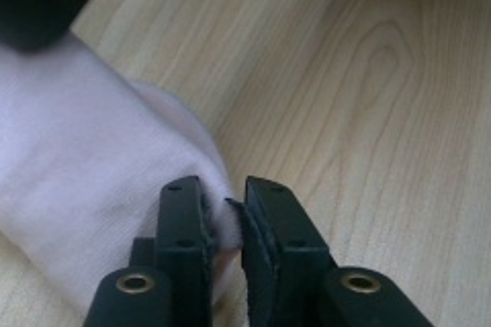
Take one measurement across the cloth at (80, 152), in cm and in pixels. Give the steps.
Real size ≈ 4.6 cm
Opposite edges: (16, 242), (130, 83)
Size in the image = √((130 − 16)² + (242 − 83)²) = 196 px
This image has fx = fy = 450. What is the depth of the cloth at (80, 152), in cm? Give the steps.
Distance from the camera = focal length × real size ÷ size in the image = 450 × 4.6 ÷ 196 = 10.6 cm
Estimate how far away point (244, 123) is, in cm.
14.4
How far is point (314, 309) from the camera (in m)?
0.073
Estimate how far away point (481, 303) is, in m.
0.119
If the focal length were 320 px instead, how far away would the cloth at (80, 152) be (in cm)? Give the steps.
Distance from the camera = focal length × real size ÷ size in the image = 320 × 4.6 ÷ 196 = 7.5 cm
